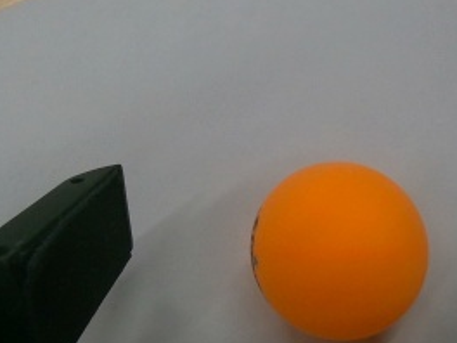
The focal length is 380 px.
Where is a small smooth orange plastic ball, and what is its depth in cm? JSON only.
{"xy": [341, 250], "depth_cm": 7.4}
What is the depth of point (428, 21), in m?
0.16
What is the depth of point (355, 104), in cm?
13.8
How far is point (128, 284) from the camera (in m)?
0.10
